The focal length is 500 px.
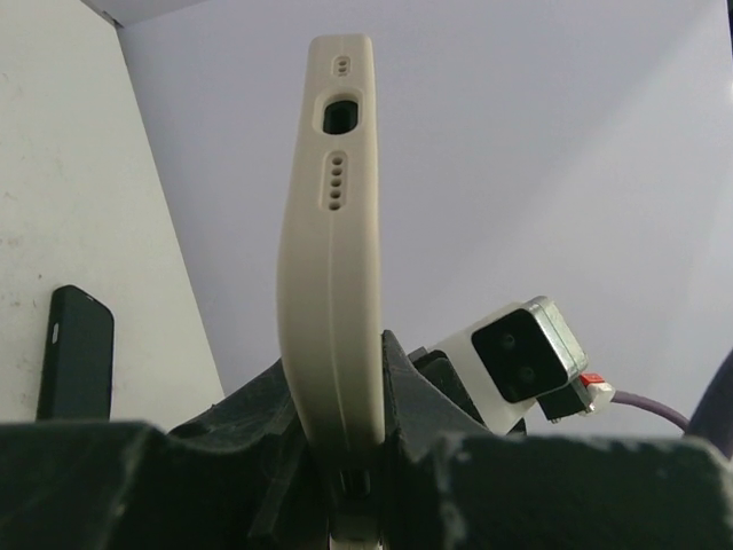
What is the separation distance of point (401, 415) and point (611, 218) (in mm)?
830

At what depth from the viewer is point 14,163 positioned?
0.447 metres

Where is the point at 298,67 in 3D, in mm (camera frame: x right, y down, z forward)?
(-107, -328, 786)

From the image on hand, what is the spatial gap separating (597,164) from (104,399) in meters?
0.764

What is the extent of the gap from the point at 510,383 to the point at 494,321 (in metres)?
0.033

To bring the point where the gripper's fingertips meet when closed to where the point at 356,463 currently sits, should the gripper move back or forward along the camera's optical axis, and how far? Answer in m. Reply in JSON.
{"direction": "back", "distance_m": 0.068}

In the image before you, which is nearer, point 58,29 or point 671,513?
point 671,513

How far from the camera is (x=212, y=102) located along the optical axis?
0.790 metres

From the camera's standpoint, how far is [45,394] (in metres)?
0.400

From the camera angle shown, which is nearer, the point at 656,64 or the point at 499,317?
the point at 499,317

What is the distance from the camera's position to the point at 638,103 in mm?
794

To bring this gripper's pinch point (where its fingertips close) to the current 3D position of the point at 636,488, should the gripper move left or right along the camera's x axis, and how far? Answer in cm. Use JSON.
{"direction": "right", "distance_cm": 2.1}

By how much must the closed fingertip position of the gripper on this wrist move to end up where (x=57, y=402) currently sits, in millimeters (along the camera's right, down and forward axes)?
(-247, 85, 251)

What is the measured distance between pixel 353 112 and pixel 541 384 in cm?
19.1

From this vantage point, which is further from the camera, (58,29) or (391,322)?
(391,322)

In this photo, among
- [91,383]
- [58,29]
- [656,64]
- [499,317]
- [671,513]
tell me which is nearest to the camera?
[671,513]

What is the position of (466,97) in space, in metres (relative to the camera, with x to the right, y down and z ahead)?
(0.160, -0.281, 0.788)

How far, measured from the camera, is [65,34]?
59.5cm

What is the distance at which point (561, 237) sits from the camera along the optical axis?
31.55 inches

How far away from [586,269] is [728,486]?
84.4 cm

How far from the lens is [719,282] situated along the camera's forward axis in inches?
32.01

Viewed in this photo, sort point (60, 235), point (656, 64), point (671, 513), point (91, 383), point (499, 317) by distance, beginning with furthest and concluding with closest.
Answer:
point (656, 64)
point (60, 235)
point (91, 383)
point (499, 317)
point (671, 513)

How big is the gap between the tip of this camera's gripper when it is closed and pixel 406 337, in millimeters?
660

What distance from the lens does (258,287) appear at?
2.619 feet

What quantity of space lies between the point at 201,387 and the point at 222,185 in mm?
318

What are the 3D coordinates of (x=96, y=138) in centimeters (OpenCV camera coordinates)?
(-32.6, -16.5, 60.0)

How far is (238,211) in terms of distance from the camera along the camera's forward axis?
795mm
